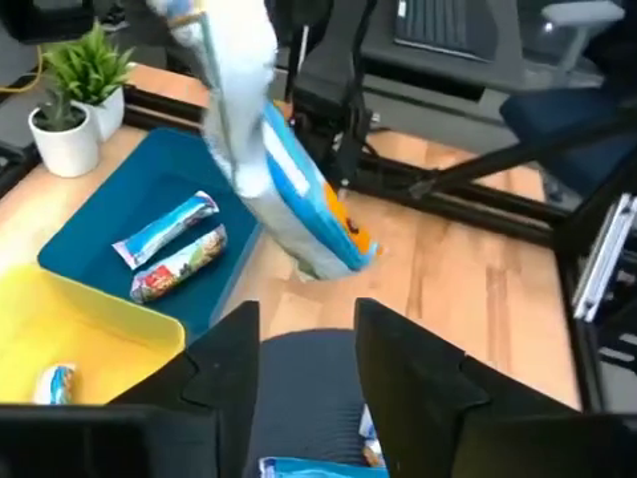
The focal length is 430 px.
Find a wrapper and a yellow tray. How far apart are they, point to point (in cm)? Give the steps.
Wrapper: at (177, 267), depth ≈ 47.8 cm
Yellow tray: at (44, 323), depth ≈ 44.6 cm
Gap across the image ≈ 14.5 cm
Depth gap = 47.8 − 44.6 = 3.2 cm
Total distance = √(gap across the image² + depth gap²) = √(14.5² + 3.2²) = 14.8 cm
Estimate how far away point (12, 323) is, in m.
0.425
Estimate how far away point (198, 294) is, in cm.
48.7
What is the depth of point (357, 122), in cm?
56.5
